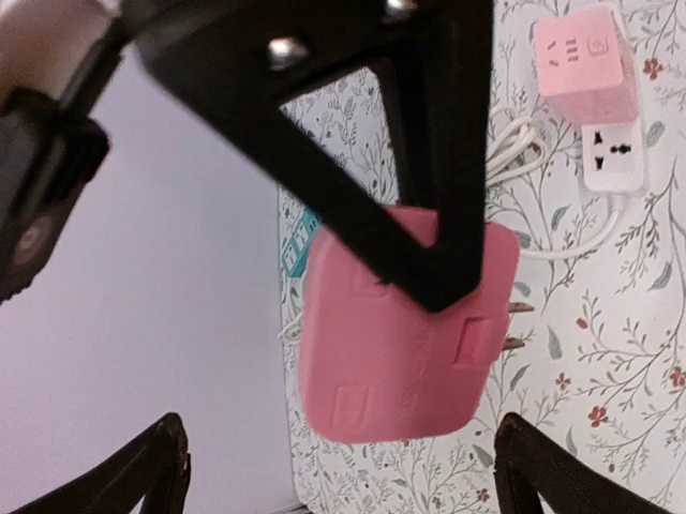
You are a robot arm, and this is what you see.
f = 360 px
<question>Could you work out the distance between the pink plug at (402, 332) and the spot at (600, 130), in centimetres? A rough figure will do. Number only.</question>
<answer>25</answer>
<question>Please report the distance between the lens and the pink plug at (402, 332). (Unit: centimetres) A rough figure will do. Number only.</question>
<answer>8</answer>
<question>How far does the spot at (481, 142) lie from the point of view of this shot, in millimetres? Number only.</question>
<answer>66</answer>
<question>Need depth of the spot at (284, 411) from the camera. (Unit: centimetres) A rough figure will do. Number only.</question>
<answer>68</answer>
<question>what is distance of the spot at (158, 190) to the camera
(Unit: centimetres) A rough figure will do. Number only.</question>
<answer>59</answer>
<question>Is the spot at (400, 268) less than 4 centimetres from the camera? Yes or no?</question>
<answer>No.</answer>
